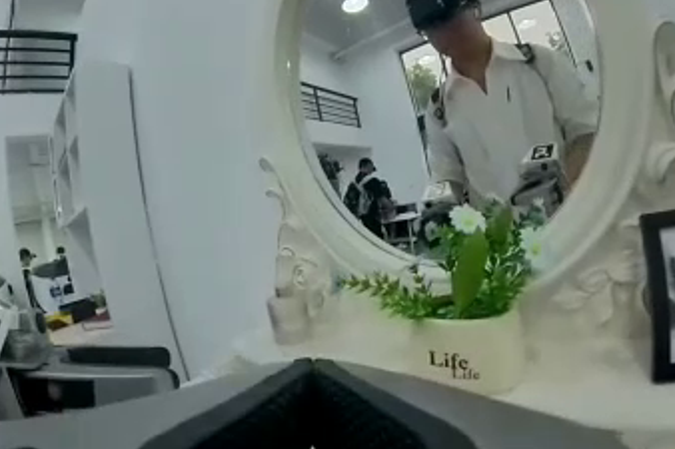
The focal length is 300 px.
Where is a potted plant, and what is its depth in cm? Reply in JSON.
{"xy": [466, 332], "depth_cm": 25.6}
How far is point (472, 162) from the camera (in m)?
0.373
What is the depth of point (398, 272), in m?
0.409
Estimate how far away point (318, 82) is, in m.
0.518
